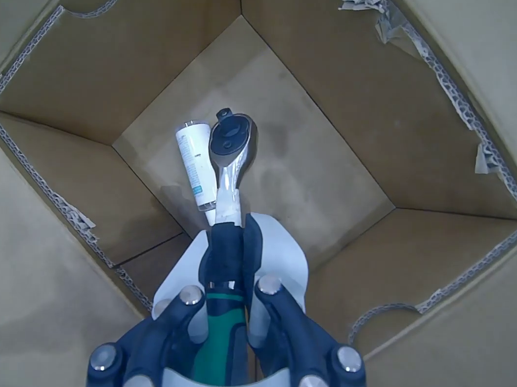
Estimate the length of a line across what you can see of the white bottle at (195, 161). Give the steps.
Actual span ≈ 10.0 cm
Edge pixels: (191, 120), (202, 211)
Apparent span = √((202 − 191)² + (211 − 120)²) = 92 px
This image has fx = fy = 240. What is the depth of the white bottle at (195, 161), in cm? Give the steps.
Depth = focal length × actual span ÷ apparent span = 240 × 10.0 ÷ 92 = 26.1 cm
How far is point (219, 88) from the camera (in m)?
0.27
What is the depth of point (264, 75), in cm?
26.8
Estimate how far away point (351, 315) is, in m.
0.19
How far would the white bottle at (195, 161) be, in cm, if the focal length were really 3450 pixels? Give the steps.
Depth = focal length × actual span ÷ apparent span = 3450 × 10.0 ÷ 92 = 375.0 cm
